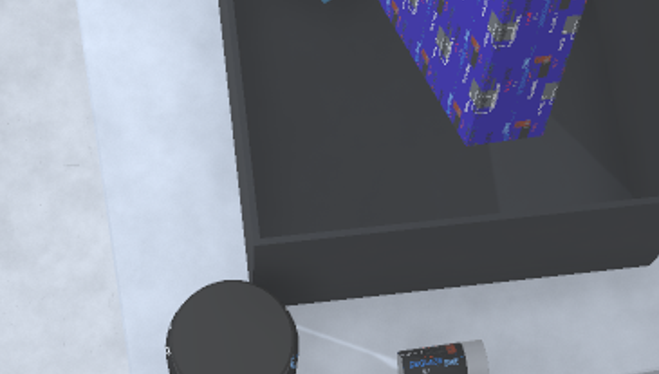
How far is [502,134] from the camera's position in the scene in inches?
42.97

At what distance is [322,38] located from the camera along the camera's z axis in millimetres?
1259

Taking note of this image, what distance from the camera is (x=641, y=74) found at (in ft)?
3.841

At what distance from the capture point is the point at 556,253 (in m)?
1.148

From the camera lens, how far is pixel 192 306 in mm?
1088

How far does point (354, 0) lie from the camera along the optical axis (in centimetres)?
127.0

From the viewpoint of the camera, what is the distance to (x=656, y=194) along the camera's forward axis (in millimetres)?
1166
